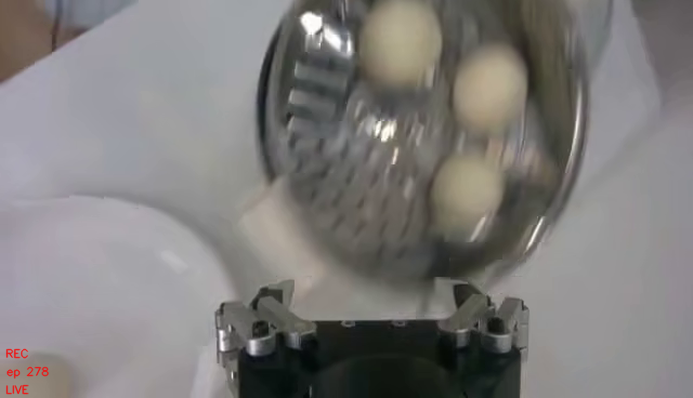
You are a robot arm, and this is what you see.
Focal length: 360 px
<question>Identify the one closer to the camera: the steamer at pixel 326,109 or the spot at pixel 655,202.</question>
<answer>steamer at pixel 326,109</answer>
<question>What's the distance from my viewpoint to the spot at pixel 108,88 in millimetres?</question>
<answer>384</answer>
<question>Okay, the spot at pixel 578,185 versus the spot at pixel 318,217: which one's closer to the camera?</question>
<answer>spot at pixel 318,217</answer>
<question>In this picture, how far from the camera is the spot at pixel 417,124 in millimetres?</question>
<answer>352</answer>
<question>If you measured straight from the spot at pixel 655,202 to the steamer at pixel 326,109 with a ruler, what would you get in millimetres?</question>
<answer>623</answer>
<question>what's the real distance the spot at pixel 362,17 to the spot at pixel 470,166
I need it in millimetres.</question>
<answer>167</answer>
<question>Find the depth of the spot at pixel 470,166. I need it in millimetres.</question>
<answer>336</answer>
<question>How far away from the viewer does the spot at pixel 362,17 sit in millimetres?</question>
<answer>316</answer>
